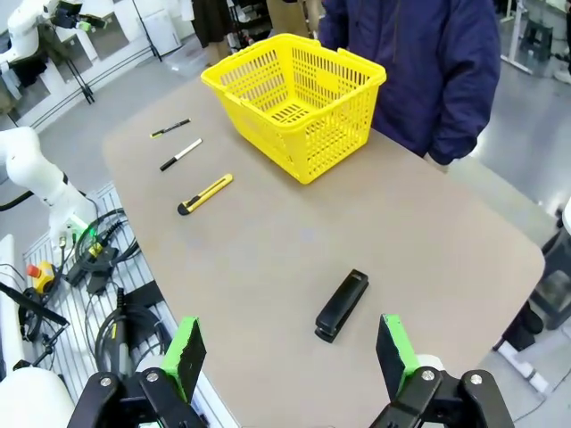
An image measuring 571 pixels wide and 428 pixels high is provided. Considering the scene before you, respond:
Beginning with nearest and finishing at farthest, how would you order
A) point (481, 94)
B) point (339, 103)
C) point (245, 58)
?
1. point (339, 103)
2. point (481, 94)
3. point (245, 58)

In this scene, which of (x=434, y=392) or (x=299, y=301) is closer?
(x=434, y=392)

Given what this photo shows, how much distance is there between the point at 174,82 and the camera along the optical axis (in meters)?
3.02

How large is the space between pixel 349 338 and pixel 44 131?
15.244 ft

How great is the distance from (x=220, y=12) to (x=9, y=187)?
3.14 meters

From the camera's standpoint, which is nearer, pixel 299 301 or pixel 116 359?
pixel 299 301

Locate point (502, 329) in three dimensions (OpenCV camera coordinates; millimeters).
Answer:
(353, 175, 422)

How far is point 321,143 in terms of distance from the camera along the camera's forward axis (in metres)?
0.58

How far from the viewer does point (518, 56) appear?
243.4 cm

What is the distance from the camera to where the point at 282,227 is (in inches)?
24.43

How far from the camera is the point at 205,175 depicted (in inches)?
29.58

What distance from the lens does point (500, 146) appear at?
1.81 m

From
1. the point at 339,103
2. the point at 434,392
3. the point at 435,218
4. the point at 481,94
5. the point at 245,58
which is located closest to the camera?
the point at 434,392

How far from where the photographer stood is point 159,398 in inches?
3.21

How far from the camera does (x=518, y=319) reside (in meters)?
1.18

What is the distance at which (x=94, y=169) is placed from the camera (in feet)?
8.07

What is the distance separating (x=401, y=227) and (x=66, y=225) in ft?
3.12

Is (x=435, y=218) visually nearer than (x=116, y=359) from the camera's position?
Yes

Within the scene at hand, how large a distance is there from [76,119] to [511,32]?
17.919 feet

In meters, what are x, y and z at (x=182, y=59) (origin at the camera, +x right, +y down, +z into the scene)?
(-1.129, -1.781, 3.114)

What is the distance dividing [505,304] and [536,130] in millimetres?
2209

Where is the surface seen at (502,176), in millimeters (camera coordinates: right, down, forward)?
(1346, -284, 1678)
